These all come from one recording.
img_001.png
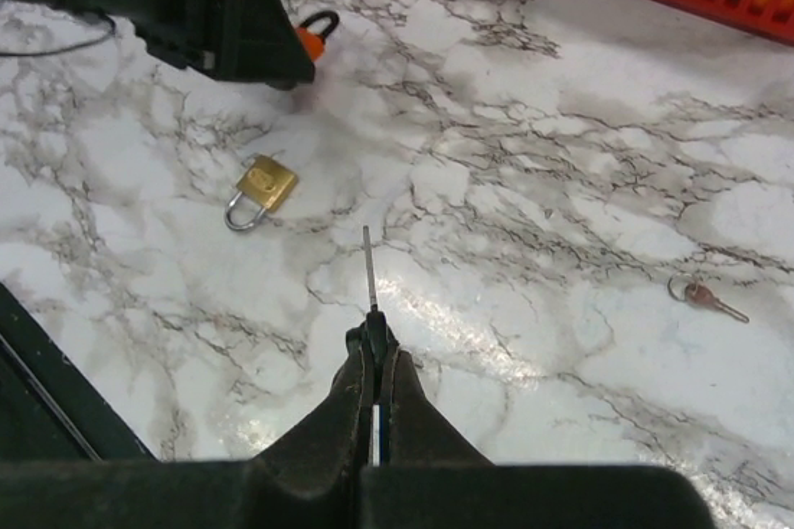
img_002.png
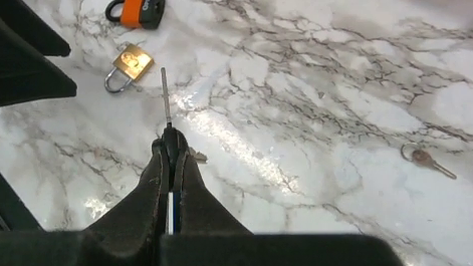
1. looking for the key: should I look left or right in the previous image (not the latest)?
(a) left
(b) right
(b) right
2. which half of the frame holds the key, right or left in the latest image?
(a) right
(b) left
(a) right
